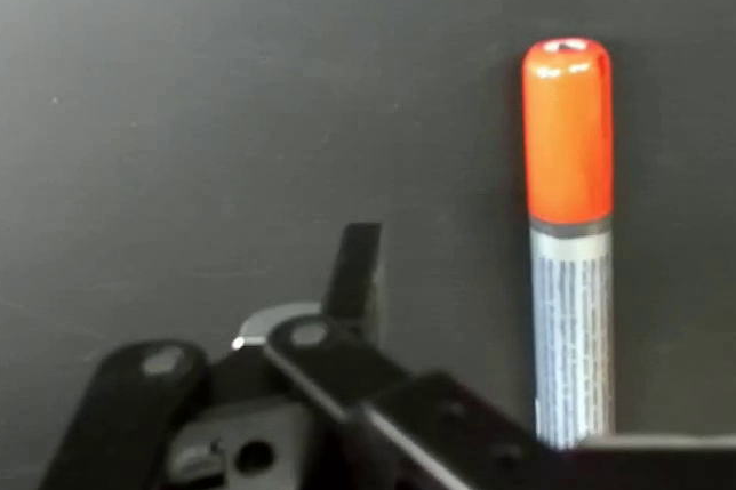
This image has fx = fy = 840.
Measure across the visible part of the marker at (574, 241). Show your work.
Actual span ~ 1.8 cm
Edge pixels: (531, 243), (611, 241)
Span in the image = sqrt((611 - 531)**2 + (243 - 241)**2) = 80 px
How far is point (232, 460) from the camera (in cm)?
11.3
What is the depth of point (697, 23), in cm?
17.9
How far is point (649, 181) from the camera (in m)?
0.192
